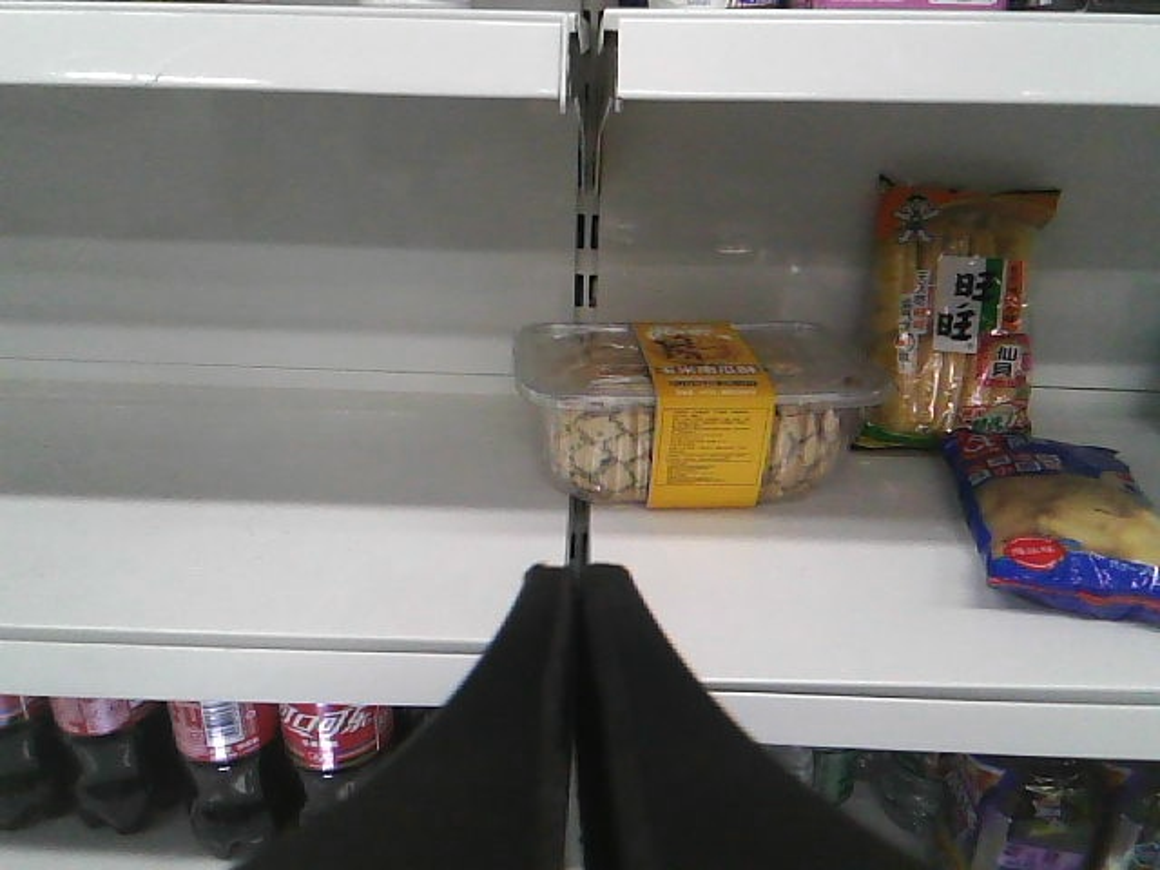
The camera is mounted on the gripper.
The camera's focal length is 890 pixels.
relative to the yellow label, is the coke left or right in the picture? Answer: Left
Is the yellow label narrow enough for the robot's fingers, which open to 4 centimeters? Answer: Nope
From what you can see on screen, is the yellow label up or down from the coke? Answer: Up
